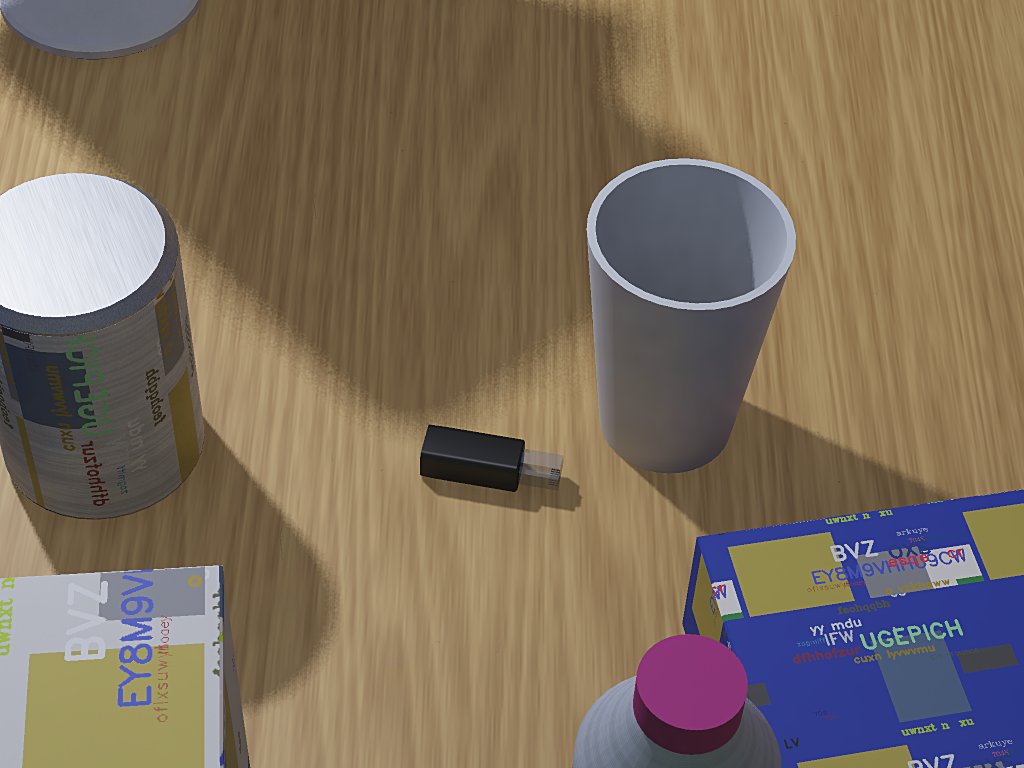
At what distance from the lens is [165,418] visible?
2.385 ft

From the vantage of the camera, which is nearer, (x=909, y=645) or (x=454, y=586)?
(x=909, y=645)

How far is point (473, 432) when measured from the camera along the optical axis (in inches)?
30.19

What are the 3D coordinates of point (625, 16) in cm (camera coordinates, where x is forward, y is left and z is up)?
(94.1, -5.2, 16.7)

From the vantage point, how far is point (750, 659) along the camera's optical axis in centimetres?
66.1

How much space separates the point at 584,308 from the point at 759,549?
0.171 m

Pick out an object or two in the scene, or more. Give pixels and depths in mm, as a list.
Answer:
- can (94, 348): 680 mm

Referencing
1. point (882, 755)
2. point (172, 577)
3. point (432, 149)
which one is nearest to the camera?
point (172, 577)

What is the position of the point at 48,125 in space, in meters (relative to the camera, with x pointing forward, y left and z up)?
(0.885, 0.198, 0.110)

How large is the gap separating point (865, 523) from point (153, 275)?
9.89 inches

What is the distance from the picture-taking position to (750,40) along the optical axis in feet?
3.062

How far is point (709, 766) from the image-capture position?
563mm

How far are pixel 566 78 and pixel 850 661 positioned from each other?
0.347 meters

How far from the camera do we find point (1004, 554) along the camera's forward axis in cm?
69.0

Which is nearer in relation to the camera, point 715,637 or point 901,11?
point 715,637

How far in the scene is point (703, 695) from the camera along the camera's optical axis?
1.820 ft

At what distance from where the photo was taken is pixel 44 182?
0.709 metres

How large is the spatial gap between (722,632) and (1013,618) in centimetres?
9.5
